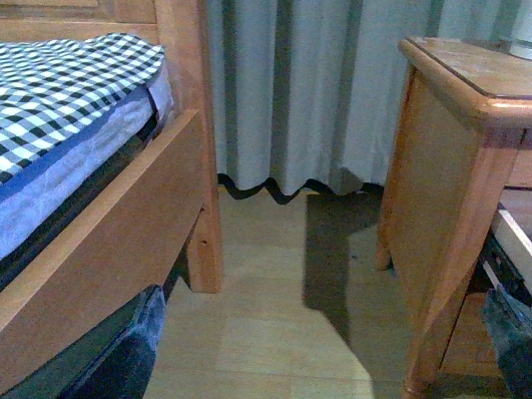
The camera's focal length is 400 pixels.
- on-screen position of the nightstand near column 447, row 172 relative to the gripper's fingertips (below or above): Above
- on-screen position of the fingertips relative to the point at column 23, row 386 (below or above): Above
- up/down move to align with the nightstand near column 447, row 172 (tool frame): 0.122 m down
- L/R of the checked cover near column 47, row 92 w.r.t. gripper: Left
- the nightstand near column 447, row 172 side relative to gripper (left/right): Right
